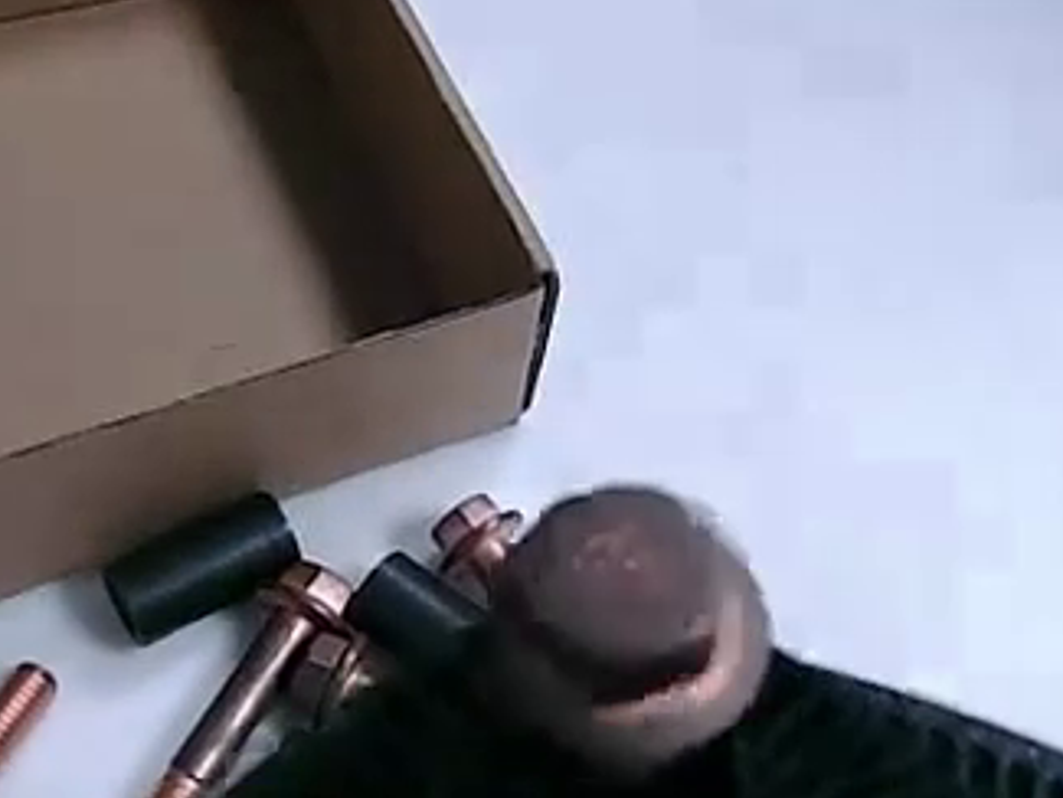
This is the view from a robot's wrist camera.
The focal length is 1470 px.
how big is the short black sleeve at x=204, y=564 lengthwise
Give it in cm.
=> Around 3.5 cm
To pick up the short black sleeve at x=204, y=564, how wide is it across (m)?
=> Around 0.018 m
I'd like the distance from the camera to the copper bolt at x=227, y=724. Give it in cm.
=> Around 27.4 cm
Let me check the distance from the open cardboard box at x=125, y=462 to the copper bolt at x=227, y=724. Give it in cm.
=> Around 5.2 cm
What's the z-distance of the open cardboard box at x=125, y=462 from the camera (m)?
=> Around 0.265 m
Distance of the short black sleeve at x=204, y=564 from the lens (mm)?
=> Around 282 mm
